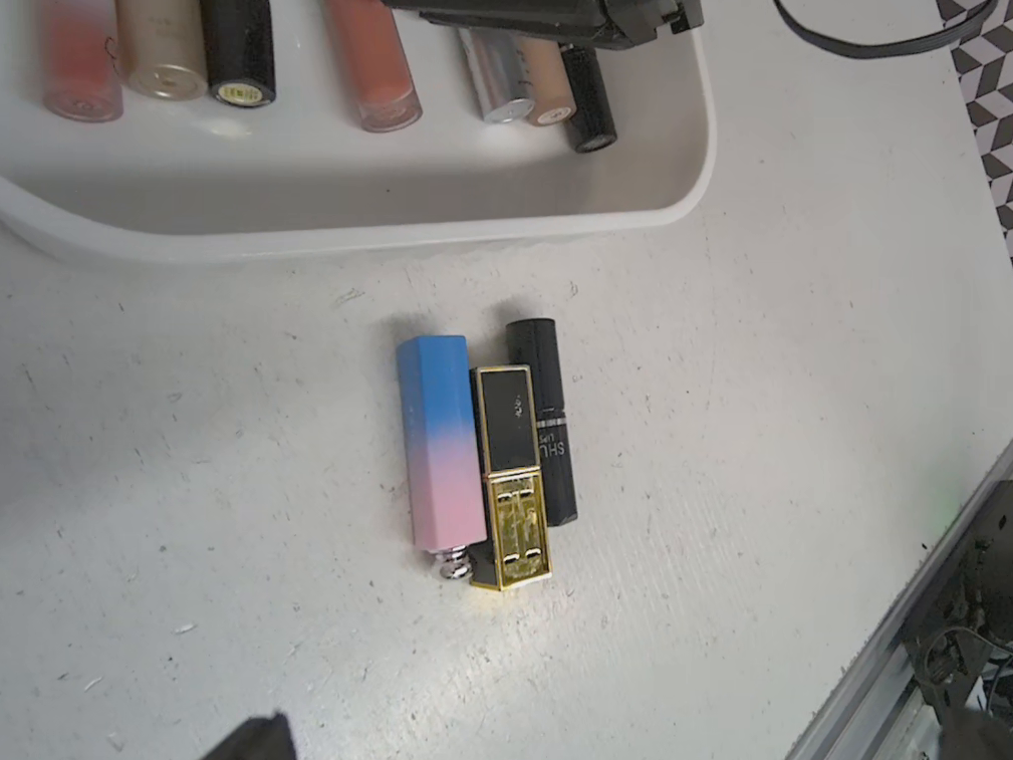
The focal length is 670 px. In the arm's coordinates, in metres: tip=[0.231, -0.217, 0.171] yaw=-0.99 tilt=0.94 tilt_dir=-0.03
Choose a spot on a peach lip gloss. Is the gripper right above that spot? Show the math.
Peach lip gloss: at (365, 23)
Where the gripper would land: (280, 618)
Offset right in the picture ≈ 0.004 m
Offset up in the picture ≈ 0.196 m
Picture right, in the arm's axes = (cos(yaw), sin(yaw)) = (cos(-0.99), sin(-0.99)) = (0.549, -0.836)
Picture up, in the arm's axes = (-sin(yaw), cos(yaw)) = (0.836, 0.549)
Move = offset right × picture right + offset up × picture up = 0.004 × (0.549, -0.836) + 0.196 × (0.836, 0.549) = (0.166, 0.104) m
Target = tip + move = (0.231, -0.217) + (0.166, 0.104) = (0.397, -0.113) m
Length of the move = √(0.166² + 0.104²) = 0.196 m
Lined up (within 0.02 m)? 0.196 ≥ 0.02, so no
